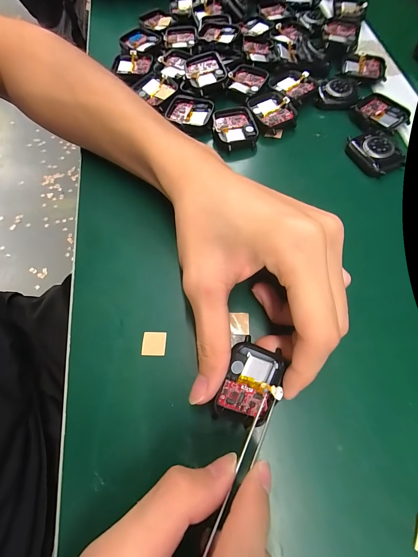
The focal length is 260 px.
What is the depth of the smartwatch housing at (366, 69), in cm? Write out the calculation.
Endpoints: (341, 69), (386, 69)
Physical size ≈ 4.7 cm
Size in pixels = 386 - 341 = 45 px
Depth = focal length * physical size / size in pixels = 260 * 4.7 / 45 = 27.2 cm
